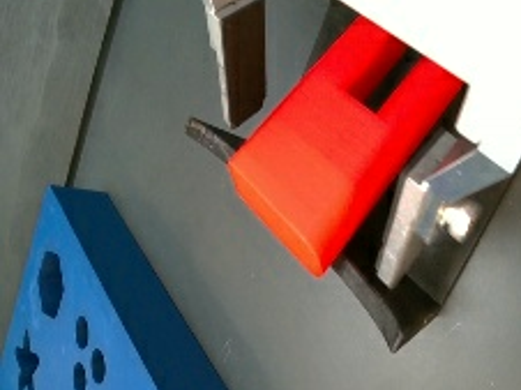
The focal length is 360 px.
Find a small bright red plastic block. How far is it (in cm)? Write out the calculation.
Pixel: (323, 160)
Edges: (284, 101), (391, 180)
Size in pixels = √((391 − 284)² + (180 − 101)²) = 133 px
Actual size ≈ 5.2 cm
Depth = focal length × actual size / size in pixels = 360 × 5.2 / 133 = 14.1 cm
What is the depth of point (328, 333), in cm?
21.3
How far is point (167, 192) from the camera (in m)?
0.29
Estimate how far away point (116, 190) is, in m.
0.33
